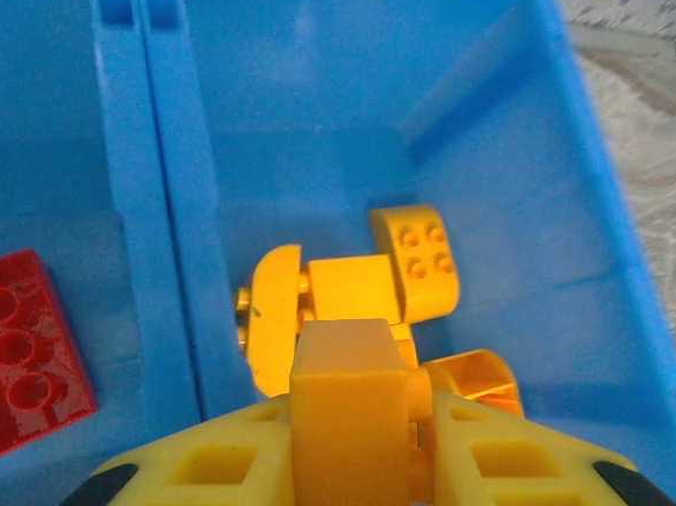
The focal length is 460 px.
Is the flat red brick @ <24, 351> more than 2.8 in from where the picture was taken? yep
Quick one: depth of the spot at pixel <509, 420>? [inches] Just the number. 2.9
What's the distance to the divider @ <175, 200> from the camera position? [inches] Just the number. 4.1
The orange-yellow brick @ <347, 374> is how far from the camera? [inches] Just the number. 2.8
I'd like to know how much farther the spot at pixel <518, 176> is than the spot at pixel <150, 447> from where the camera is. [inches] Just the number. 4.8
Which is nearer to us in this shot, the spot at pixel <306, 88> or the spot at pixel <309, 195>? spot at pixel <306, 88>
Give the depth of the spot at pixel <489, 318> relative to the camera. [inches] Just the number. 8.7
